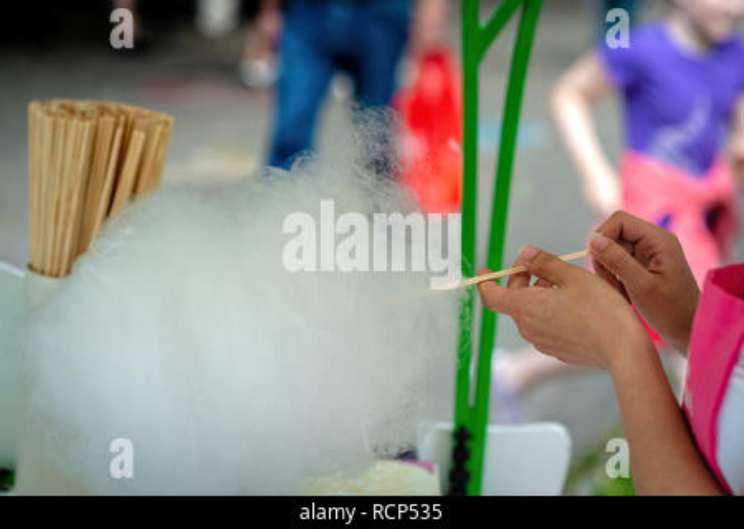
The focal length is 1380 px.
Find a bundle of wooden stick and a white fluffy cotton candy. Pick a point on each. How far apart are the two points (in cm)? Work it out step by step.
Bundle of wooden stick: at (86, 172), depth ≈ 142.1 cm
White fluffy cotton candy: at (235, 344), depth ≈ 130.6 cm
Offset across the image ≈ 23.6 cm
Depth offset = 142.1 - 130.6 = 11.5 cm
Distance = sqrt(offset across the image^2 + depth offset^2) = sqrt(23.6^2 + 11.5^2) = 26.3 cm
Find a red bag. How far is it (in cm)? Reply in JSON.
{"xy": [434, 134], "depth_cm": 293.7}
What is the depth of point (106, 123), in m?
1.414
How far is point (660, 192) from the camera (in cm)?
237.6
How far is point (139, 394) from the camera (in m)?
1.305
